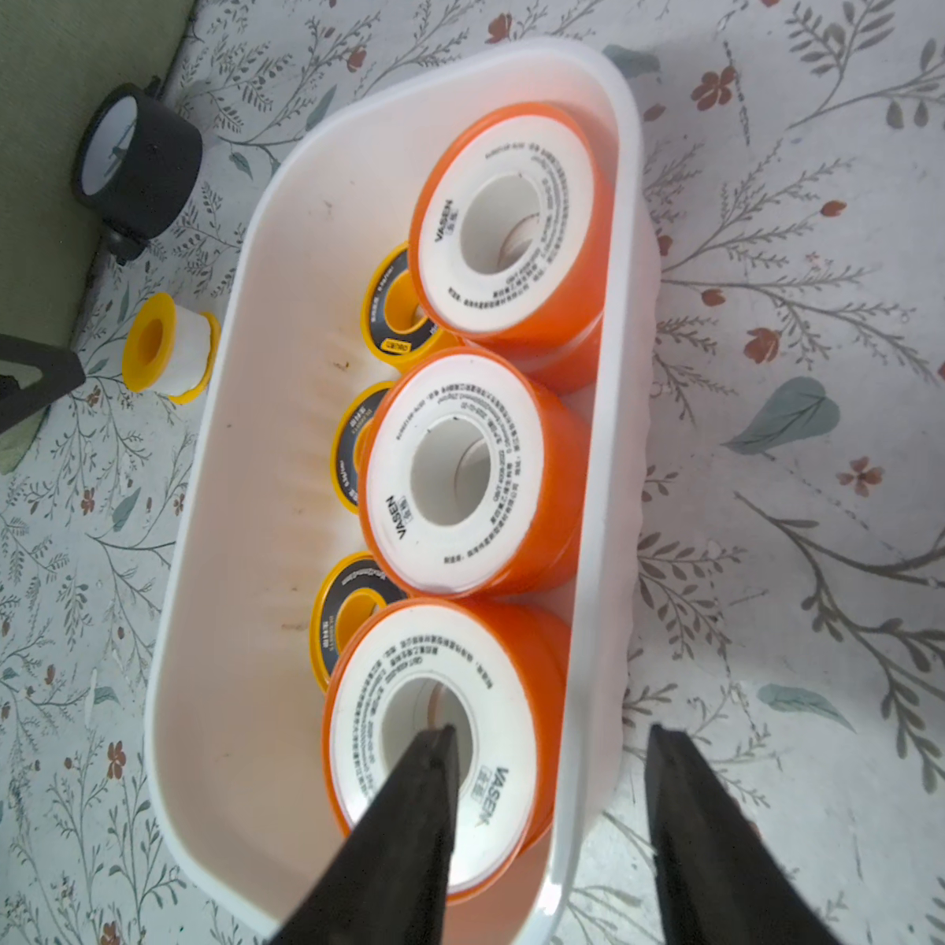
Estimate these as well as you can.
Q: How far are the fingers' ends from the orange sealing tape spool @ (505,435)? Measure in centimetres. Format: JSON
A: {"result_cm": 8.4}
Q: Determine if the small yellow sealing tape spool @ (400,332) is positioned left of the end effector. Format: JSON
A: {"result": true}
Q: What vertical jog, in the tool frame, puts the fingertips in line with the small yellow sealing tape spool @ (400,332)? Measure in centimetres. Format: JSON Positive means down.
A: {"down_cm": -3.2}
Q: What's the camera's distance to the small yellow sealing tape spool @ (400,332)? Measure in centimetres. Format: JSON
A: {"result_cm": 22.9}
